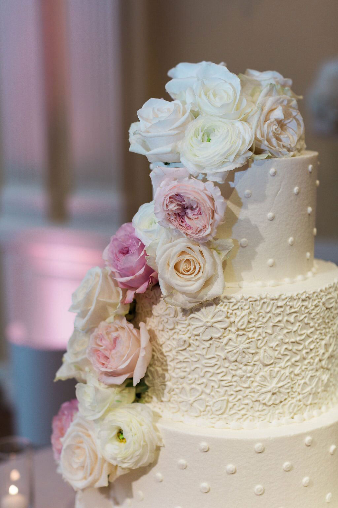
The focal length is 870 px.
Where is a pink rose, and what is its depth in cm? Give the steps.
Position in the image: (128, 262)
Edge pixels: (119, 227), (139, 291)
Span in the image = sqrt((139 - 119)^2 + (291 - 227)^2) = 67 px
True span ≈ 5.8 cm
Distance from the camera = focal length * true span / span in the image = 870 * 5.8 / 67 = 75.3 cm
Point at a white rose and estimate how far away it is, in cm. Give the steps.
Position in the image: (189, 269)
Edge pixels: (148, 262), (223, 274)
Span in the image = sqrt((223 - 148)^2 + (274 - 262)^2) = 76 px
True span ≈ 6.2 cm
Distance from the camera = focal length * true span / span in the image = 870 * 6.2 / 76 = 71.0 cm
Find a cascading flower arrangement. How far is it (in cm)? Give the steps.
Position in the image: (164, 256)
Edge pixels: (70, 482), (246, 70)
Span in the image = sqrt((246 - 70)^2 + (482 - 70)^2) = 448 px
True span ≈ 38.4 cm
Distance from the camera = focal length * true span / span in the image = 870 * 38.4 / 448 = 74.6 cm
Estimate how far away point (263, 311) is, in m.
0.735
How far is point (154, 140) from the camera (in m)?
0.723
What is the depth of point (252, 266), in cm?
75.8
